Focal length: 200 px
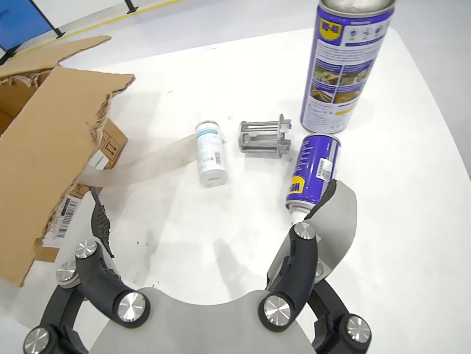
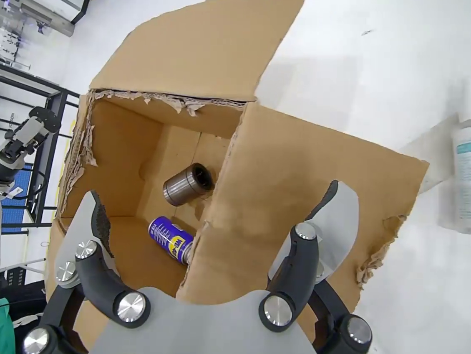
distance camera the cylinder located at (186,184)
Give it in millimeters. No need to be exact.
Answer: 315 millimeters.
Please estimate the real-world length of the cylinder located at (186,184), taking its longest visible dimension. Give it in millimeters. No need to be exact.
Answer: 86 millimeters.
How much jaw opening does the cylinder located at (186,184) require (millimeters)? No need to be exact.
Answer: 49 millimeters.
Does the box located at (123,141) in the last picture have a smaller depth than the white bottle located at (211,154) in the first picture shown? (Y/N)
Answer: N.
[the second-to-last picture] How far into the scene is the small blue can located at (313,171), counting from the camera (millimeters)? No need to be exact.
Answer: 214 millimeters.
